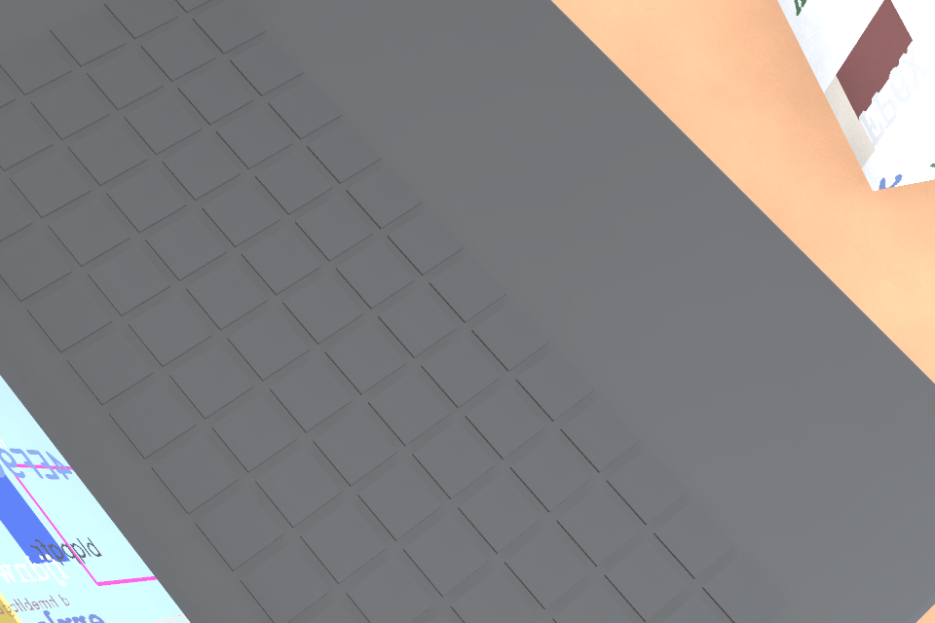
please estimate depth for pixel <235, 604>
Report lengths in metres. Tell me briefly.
The distance from the camera to pixel <235, 604> is 0.357 m.
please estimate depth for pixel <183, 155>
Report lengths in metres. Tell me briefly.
The distance from the camera to pixel <183, 155> is 0.416 m.
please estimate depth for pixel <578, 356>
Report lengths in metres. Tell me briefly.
The distance from the camera to pixel <578, 356> is 0.408 m.
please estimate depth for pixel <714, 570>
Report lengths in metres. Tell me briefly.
The distance from the camera to pixel <714, 570> is 0.384 m.
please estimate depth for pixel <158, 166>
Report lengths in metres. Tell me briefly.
The distance from the camera to pixel <158, 166> is 0.413 m.
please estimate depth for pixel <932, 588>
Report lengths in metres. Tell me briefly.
The distance from the camera to pixel <932, 588> is 0.393 m.
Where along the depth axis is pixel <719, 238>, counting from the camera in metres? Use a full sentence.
The distance between the camera and pixel <719, 238> comes out to 0.436 m.
